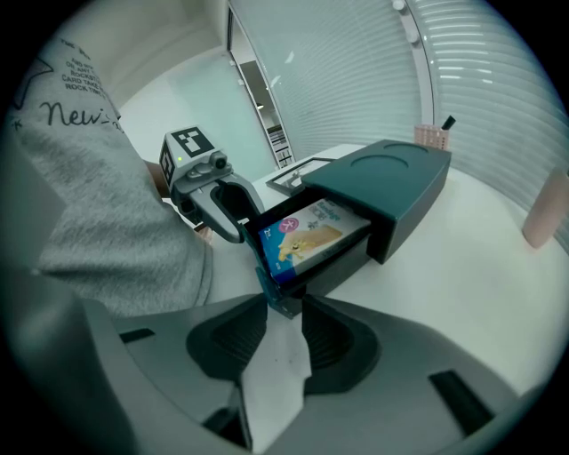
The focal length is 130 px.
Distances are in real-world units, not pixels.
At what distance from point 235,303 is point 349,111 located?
684 mm

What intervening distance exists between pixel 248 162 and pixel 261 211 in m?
1.936

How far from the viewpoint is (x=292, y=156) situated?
1.195m

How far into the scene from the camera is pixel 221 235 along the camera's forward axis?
164mm

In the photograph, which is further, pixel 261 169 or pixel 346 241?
pixel 261 169

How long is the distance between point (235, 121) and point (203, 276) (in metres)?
2.061

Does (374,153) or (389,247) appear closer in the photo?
(389,247)

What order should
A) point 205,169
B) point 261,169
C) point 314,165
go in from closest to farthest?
point 205,169 < point 314,165 < point 261,169

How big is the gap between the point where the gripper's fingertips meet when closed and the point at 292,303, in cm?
2.1

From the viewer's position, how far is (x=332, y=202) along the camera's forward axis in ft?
0.470

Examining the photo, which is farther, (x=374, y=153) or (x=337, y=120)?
(x=337, y=120)

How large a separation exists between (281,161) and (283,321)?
2560mm

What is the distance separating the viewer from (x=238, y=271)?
0.202m

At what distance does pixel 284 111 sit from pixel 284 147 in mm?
1455

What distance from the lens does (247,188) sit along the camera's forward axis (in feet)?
0.691

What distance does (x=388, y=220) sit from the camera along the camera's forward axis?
0.096 metres

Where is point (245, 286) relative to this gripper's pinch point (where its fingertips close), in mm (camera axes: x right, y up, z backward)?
(-51, -33, -72)

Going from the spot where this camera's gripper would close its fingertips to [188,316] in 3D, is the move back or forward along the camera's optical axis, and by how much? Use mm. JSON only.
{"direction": "back", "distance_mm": 57}

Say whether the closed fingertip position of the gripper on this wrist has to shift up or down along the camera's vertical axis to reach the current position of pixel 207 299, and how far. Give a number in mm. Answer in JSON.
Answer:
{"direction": "down", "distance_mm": 63}

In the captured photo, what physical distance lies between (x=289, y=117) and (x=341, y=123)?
0.560m

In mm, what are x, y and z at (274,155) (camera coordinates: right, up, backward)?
(-182, 1083, -1897)

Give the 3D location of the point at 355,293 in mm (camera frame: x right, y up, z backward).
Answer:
(73, -71, -124)

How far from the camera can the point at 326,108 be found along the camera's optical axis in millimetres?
506

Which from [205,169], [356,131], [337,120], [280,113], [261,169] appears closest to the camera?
[205,169]

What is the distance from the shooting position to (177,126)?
4.061 feet

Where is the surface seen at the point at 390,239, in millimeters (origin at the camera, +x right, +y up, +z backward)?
(96, -12, -105)

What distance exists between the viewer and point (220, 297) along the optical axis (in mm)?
176
